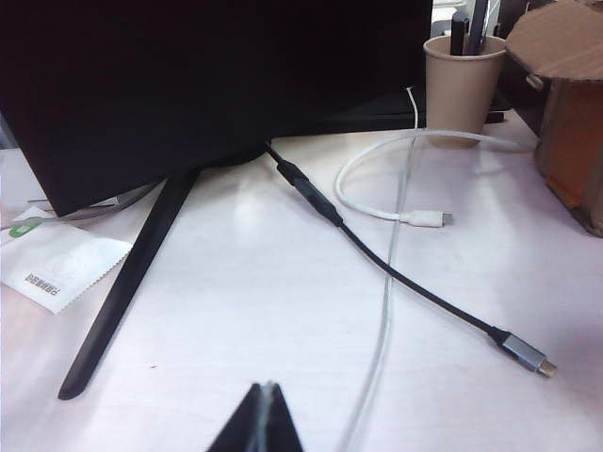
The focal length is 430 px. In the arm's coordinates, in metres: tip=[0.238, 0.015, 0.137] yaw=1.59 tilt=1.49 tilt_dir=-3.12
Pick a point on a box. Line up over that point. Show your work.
Box: pixel (571, 113)
Where the gripper would land: below the image
Error right in the image: about 0.193 m
Error up in the image: about 0.245 m
Image right, in the arm's axes = (cos(yaw), sin(yaw)) = (cos(1.59), sin(1.59)) = (-0.019, 1.000)
Image up, in the arm's axes = (-sin(yaw), cos(yaw)) = (-1.000, -0.019)
Move = error right * image right + error up * image up = 0.193 * (-0.019, 1.000) + 0.245 * (-1.000, -0.019) = (-0.249, 0.188) m
New position = tip + move = (0.238, 0.015) + (-0.249, 0.188) = (-0.011, 0.203) m
Distance to move = sqrt((-0.249)^2 + 0.188^2) = 0.312 m
Already lined up (within 0.02 m)? 0.312 >= 0.02, so no
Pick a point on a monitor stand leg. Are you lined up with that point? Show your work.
Monitor stand leg: pixel (132, 273)
Where the gripper would land: below the image
Error right in the image: about -0.126 m
Error up in the image: about 0.178 m
Image right, in the arm's axes = (cos(yaw), sin(yaw)) = (cos(1.59), sin(1.59)) = (-0.019, 1.000)
Image up, in the arm's axes = (-sin(yaw), cos(yaw)) = (-1.000, -0.019)
Move = error right * image right + error up * image up = -0.126 * (-0.019, 1.000) + 0.178 * (-1.000, -0.019) = (-0.176, -0.129) m
New position = tip + move = (0.238, 0.015) + (-0.176, -0.129) = (0.062, -0.114) m
Distance to move = sqrt((-0.176)^2 + (-0.129)^2) = 0.218 m
Lined up (within 0.02 m)? 0.218 >= 0.02, so no
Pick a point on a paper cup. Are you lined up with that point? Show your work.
Paper cup: pixel (459, 86)
Where the gripper would land: below the image
Error right in the image: about 0.140 m
Error up in the image: about 0.338 m
Image right, in the arm's axes = (cos(yaw), sin(yaw)) = (cos(1.59), sin(1.59)) = (-0.019, 1.000)
Image up, in the arm's axes = (-sin(yaw), cos(yaw)) = (-1.000, -0.019)
Move = error right * image right + error up * image up = 0.140 * (-0.019, 1.000) + 0.338 * (-1.000, -0.019) = (-0.341, 0.134) m
New position = tip + move = (0.238, 0.015) + (-0.341, 0.134) = (-0.103, 0.149) m
Distance to move = sqrt((-0.341)^2 + 0.134^2) = 0.366 m
Lined up (within 0.02 m)? 0.366 >= 0.02, so no
